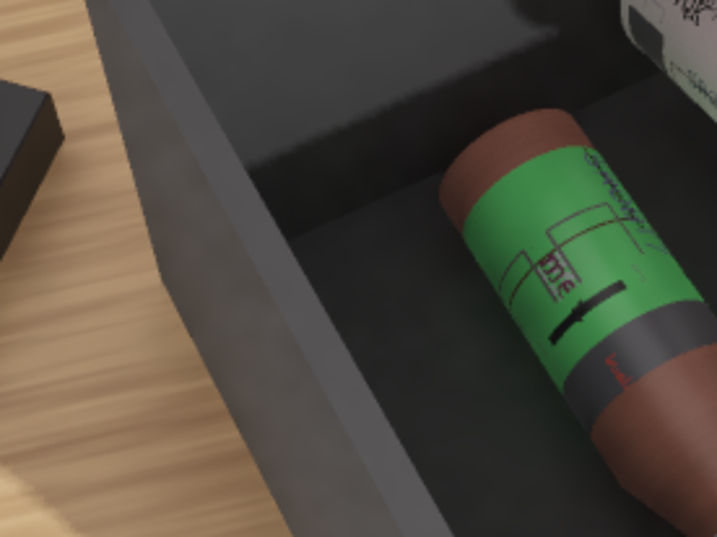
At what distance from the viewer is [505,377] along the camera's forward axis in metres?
0.508

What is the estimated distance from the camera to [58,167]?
0.555m

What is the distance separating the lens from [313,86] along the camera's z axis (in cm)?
47.3

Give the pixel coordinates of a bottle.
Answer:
(619, 325)

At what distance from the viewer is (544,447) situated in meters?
0.497

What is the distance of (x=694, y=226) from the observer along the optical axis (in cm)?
53.1

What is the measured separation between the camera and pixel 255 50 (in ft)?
1.468

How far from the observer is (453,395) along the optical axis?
0.506 metres
